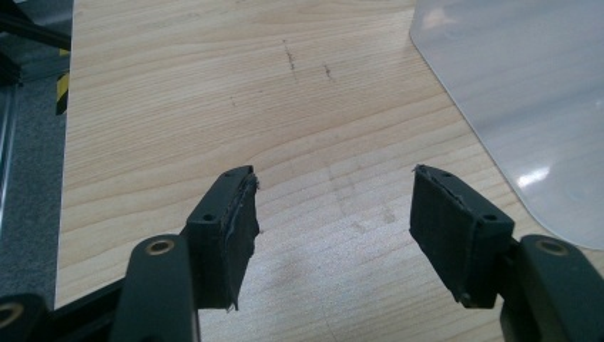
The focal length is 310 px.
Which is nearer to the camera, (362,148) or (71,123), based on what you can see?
(362,148)

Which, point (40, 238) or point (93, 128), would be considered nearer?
point (93, 128)

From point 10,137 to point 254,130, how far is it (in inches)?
46.55

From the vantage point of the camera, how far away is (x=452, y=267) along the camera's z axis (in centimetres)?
8.0

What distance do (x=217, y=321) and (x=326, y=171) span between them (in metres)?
0.090

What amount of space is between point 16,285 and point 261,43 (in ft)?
3.123

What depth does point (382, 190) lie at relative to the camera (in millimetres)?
161

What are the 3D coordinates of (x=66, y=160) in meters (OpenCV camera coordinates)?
(-0.142, -0.006, 0.184)

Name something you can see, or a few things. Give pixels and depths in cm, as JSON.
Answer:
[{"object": "bare wooden table", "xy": [177, 107], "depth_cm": 19.6}]

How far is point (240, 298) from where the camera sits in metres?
0.142

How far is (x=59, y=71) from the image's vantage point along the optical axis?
3.521 ft

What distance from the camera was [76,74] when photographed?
0.216 metres

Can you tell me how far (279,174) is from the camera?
0.170 metres

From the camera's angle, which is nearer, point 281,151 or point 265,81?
point 281,151

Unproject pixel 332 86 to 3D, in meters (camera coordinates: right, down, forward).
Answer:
(0.019, -0.053, 0.195)

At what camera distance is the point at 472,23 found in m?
0.210

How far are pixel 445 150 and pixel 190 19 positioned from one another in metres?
0.204

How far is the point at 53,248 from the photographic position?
2.611 feet
